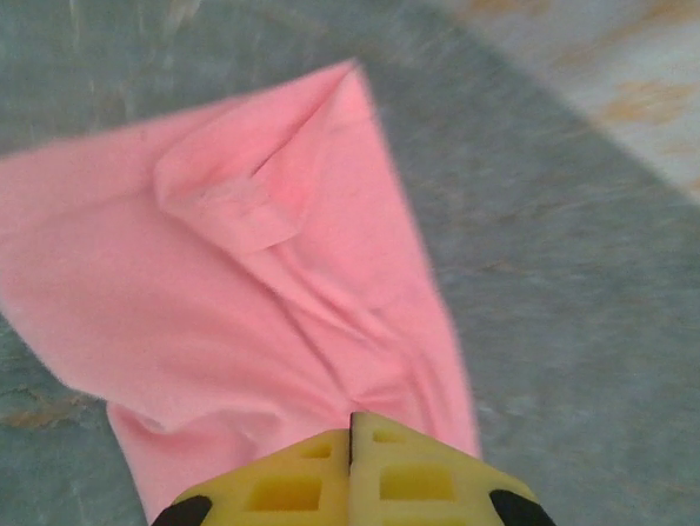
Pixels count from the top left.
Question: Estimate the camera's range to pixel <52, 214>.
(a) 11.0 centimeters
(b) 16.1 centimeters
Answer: (b) 16.1 centimeters

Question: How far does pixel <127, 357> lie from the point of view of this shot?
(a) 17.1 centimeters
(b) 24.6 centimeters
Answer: (a) 17.1 centimeters

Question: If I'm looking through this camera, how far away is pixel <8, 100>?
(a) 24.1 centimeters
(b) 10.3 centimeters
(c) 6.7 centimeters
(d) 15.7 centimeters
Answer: (d) 15.7 centimeters

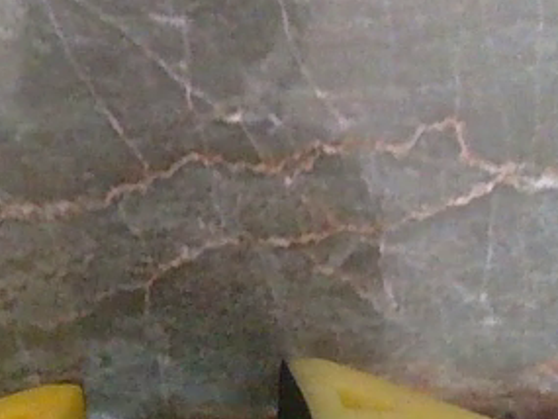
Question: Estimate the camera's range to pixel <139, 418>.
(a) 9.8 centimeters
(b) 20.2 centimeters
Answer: (a) 9.8 centimeters

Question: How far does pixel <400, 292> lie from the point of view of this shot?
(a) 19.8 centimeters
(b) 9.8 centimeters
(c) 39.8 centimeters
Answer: (b) 9.8 centimeters

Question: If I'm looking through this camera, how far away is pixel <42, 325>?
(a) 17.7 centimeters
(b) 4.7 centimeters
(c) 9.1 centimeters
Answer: (c) 9.1 centimeters

